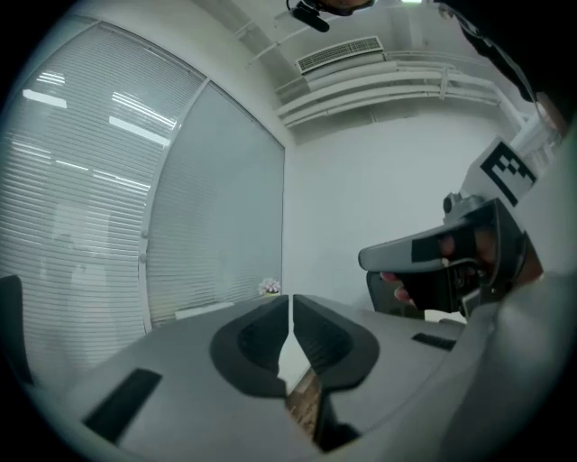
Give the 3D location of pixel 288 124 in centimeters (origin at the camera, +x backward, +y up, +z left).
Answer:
(-150.6, 137.5, -0.4)

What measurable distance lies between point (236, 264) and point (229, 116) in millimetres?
1127

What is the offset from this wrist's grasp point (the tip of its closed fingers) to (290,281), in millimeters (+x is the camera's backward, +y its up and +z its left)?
(-1162, -447, -13)

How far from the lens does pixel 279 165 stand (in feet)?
4.504

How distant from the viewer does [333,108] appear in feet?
4.121

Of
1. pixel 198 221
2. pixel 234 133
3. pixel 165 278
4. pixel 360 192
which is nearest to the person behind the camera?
pixel 165 278

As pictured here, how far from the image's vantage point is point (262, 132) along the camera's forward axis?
3.822 ft

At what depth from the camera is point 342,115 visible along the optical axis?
58.92 inches

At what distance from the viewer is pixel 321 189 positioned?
1.380 meters

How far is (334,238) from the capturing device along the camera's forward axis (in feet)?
3.963

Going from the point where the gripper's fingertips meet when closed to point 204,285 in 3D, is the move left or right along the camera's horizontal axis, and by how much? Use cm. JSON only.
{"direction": "left", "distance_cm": 48.2}

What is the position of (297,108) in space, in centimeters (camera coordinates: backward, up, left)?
(-138.3, 155.1, -11.9)

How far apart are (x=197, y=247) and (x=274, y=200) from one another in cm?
80.7

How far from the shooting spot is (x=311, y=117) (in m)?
1.388

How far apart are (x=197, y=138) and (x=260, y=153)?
1.895 ft

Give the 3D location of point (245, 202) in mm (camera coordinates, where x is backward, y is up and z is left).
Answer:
(-970, 208, 318)

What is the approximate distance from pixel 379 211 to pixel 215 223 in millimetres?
1295

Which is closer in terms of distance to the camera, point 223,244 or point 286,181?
point 223,244

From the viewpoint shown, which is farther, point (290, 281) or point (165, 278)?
point (290, 281)

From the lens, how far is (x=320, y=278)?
1.162m

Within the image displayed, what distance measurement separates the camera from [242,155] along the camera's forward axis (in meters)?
0.959

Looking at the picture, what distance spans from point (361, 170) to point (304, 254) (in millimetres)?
1026

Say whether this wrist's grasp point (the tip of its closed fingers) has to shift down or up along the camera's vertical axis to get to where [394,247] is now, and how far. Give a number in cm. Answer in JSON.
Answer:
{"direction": "up", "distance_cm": 3.7}

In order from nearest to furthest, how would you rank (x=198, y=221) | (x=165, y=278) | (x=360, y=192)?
(x=165, y=278)
(x=198, y=221)
(x=360, y=192)

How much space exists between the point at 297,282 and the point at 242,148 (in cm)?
126.9

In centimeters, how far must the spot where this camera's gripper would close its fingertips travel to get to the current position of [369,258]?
9.0

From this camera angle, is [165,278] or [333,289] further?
[333,289]
